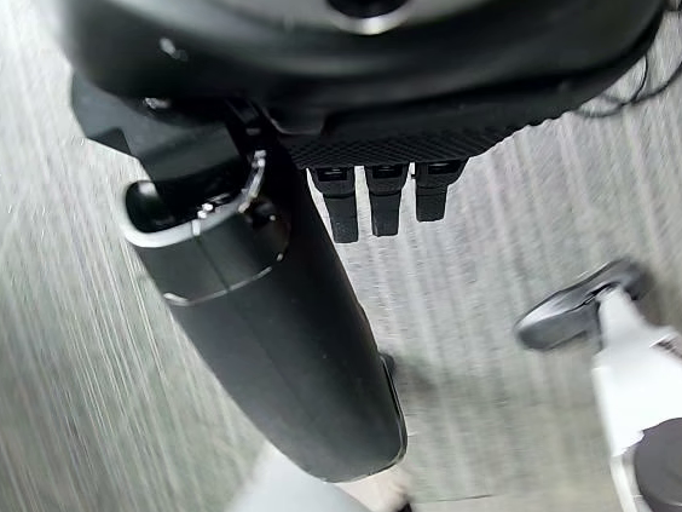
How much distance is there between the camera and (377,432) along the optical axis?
0.09 meters

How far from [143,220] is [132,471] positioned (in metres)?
0.95

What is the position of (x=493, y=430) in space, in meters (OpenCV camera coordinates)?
(0.259, 0.295, 0.598)

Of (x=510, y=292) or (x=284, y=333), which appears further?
(x=510, y=292)

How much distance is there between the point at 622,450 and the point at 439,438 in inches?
14.30

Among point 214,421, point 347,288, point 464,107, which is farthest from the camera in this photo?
point 214,421

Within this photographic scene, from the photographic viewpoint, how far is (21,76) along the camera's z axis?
0.81 m

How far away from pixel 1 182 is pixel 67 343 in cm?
38.9

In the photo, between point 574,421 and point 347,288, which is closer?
point 347,288

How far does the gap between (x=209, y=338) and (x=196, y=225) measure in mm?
22

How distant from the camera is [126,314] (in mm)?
770

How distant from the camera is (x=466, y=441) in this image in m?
0.61

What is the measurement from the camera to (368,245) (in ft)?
2.11

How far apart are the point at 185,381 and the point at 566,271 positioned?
2.401 feet

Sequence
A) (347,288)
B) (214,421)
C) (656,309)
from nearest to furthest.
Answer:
(347,288)
(656,309)
(214,421)

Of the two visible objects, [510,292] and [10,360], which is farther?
[10,360]

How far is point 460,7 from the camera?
42mm

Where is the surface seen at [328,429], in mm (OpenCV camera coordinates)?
(-3, 39, 80)

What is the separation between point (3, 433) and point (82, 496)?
0.26 metres

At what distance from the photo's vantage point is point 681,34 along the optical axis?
1.675 ft

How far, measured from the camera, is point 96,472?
0.80 metres

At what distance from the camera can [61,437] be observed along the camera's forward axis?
81.9 cm

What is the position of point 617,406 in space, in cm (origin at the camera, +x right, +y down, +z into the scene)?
(26.1, 14.1, 33.2)
